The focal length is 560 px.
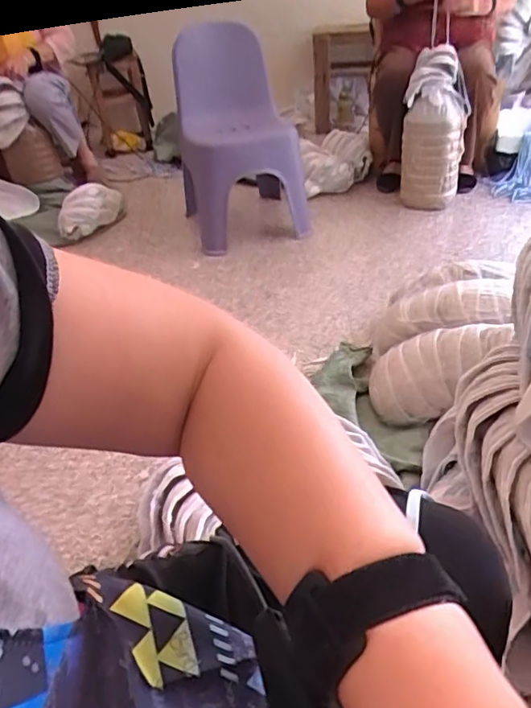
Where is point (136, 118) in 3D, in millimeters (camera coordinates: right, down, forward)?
(-490, -892, 2134)

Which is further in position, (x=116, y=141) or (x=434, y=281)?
(x=116, y=141)

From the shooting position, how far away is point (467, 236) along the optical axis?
166.0cm

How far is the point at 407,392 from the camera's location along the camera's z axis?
41.79 inches

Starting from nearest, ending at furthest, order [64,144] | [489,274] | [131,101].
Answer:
1. [489,274]
2. [64,144]
3. [131,101]

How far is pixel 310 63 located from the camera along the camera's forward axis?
71.66 inches

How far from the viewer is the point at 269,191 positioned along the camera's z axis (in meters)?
1.841

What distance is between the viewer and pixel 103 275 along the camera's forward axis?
10.41 inches

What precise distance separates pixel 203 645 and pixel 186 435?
5.39 inches

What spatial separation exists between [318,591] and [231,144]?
4.769 ft

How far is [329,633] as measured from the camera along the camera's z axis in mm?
211

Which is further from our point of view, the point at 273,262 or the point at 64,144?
the point at 64,144

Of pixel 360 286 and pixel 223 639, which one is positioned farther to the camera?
pixel 360 286

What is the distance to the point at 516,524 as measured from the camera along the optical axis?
66.8 cm

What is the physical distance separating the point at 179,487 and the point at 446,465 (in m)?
0.415

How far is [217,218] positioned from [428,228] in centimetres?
64.1

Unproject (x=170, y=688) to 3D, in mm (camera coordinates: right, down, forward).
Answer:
(-54, 188, 317)

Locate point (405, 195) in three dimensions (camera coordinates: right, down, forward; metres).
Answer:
(0.434, -0.491, 1.739)

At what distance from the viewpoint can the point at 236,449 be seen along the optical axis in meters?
0.260

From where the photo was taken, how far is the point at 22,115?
1.752 meters

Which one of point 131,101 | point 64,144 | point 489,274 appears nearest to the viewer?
point 489,274

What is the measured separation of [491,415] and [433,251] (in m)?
1.051

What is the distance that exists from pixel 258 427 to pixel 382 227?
1618 mm
